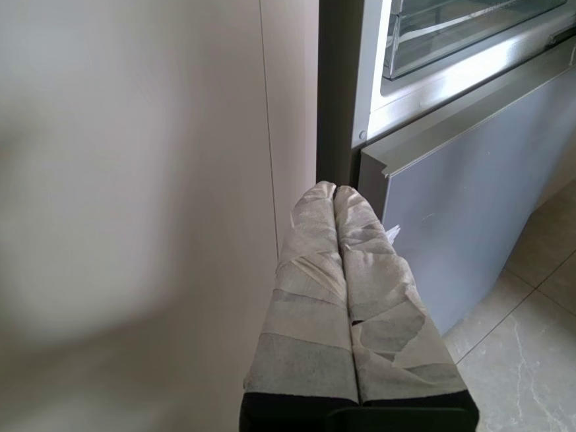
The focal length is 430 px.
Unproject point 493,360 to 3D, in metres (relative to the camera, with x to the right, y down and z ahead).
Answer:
(0.569, 0.400, 1.190)

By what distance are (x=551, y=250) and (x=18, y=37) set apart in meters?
1.59

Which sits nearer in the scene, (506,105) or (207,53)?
(207,53)

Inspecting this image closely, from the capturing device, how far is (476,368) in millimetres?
1175

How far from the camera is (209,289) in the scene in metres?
0.55

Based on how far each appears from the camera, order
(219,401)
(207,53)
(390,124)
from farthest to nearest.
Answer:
(219,401) > (390,124) > (207,53)

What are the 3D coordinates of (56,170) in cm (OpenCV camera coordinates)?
(-17.8, -3.5, 33.8)

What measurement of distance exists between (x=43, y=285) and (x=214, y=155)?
194 mm

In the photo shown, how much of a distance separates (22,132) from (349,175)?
1.207 feet

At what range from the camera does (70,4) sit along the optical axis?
283mm

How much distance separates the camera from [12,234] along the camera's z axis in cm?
34.4

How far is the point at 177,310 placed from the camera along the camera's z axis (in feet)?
1.74

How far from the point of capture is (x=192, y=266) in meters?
0.50

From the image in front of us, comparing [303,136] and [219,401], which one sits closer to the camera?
[303,136]

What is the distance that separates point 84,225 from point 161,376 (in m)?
0.30

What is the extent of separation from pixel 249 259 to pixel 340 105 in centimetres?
22.4

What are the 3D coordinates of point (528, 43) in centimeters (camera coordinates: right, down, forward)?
(38.5, -27.7, 69.6)

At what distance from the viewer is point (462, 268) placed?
0.94m

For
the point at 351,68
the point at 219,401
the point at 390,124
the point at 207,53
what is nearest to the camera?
the point at 207,53

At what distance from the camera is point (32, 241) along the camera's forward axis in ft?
1.17

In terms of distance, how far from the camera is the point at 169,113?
1.226 feet

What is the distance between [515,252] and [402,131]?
3.588 feet

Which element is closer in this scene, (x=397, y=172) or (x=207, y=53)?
(x=207, y=53)
